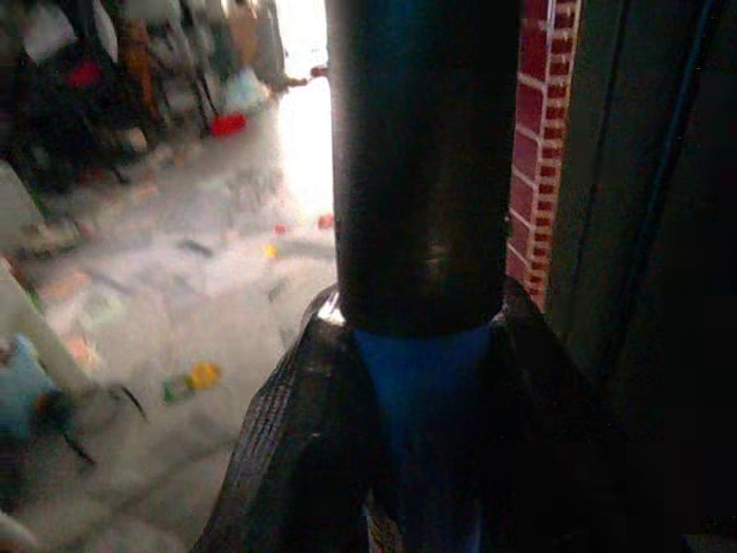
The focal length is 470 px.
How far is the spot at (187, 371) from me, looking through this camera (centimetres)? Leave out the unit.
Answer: 120.4
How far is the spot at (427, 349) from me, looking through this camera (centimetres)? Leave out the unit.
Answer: 6.3
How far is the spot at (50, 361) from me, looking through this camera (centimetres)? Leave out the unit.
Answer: 110.8
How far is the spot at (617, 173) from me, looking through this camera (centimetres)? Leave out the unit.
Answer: 45.7
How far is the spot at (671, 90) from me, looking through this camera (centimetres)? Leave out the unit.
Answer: 40.8
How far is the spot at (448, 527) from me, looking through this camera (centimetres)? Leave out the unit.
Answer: 7.4
